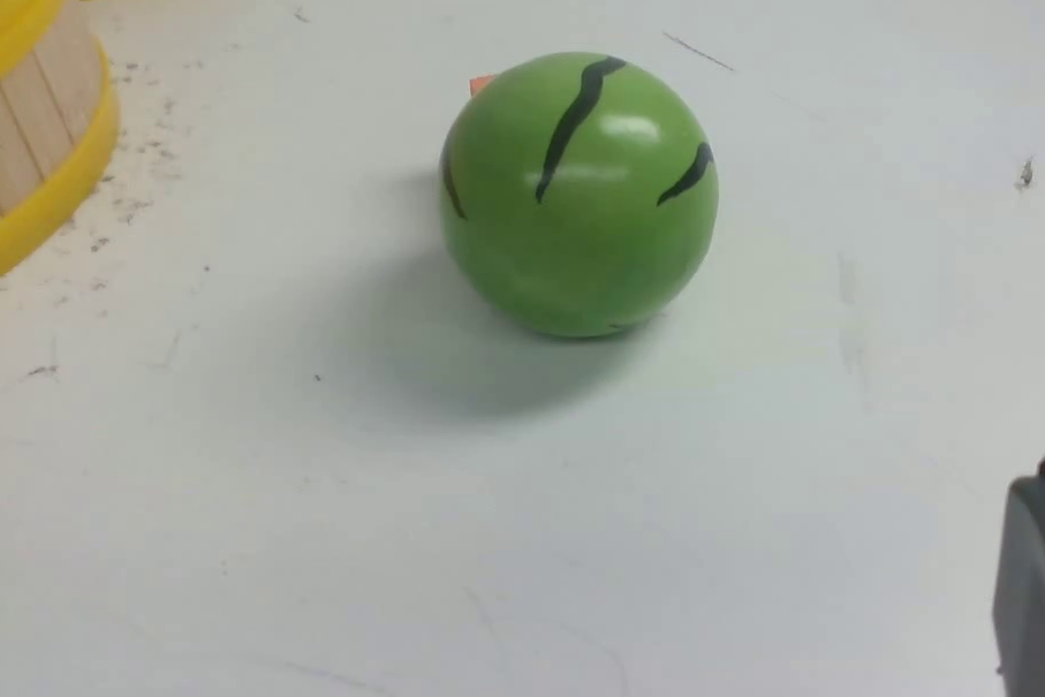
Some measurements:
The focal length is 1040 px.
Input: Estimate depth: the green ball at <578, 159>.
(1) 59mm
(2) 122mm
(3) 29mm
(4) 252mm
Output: 4
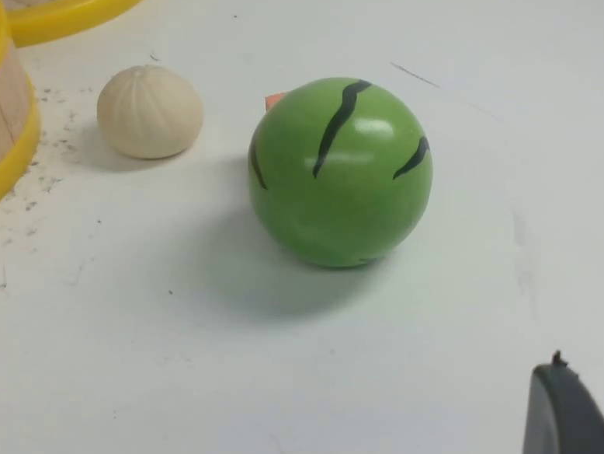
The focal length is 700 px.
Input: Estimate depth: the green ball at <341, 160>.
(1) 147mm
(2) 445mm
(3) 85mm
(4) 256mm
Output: 4
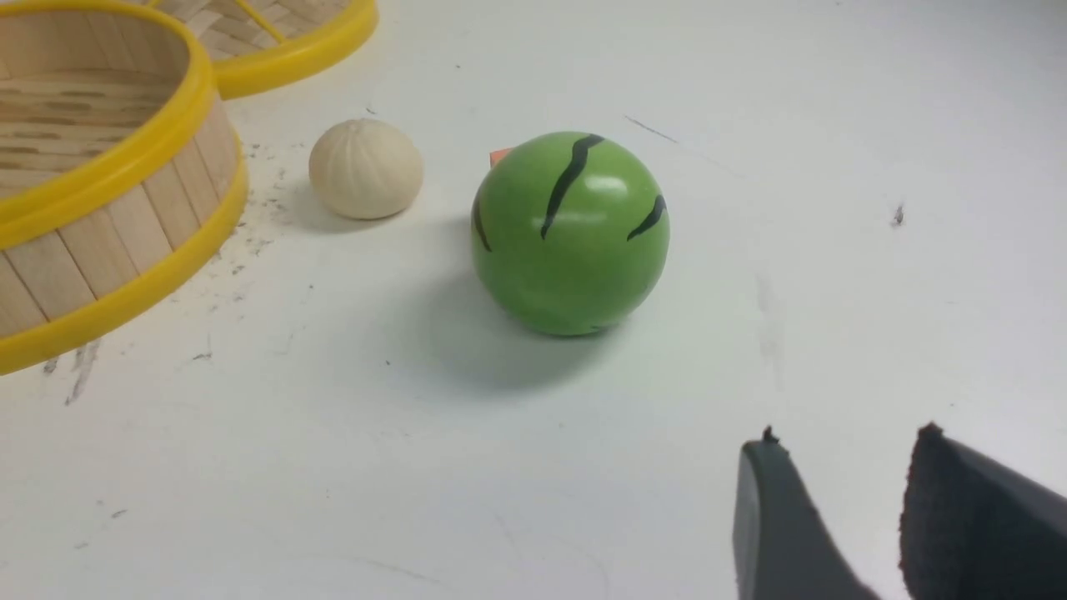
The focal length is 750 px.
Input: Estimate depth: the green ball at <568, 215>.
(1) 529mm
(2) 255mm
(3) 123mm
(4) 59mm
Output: 2
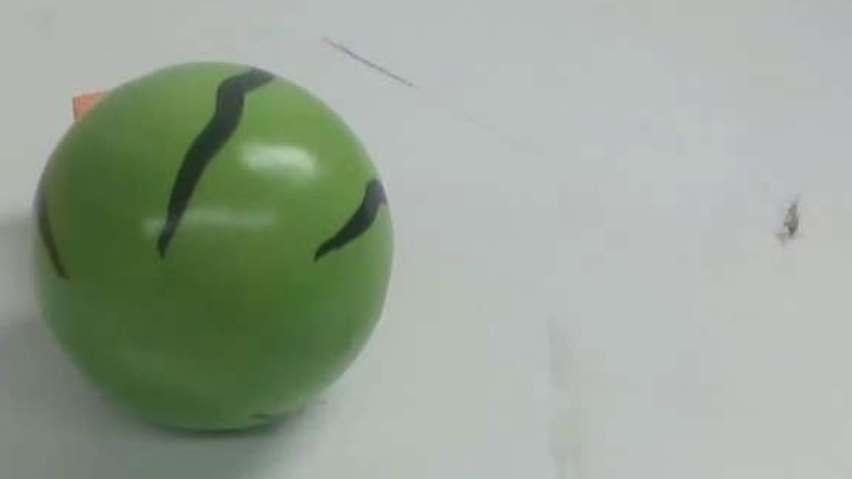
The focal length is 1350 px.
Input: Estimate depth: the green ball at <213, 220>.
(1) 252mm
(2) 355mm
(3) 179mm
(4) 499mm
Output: 1
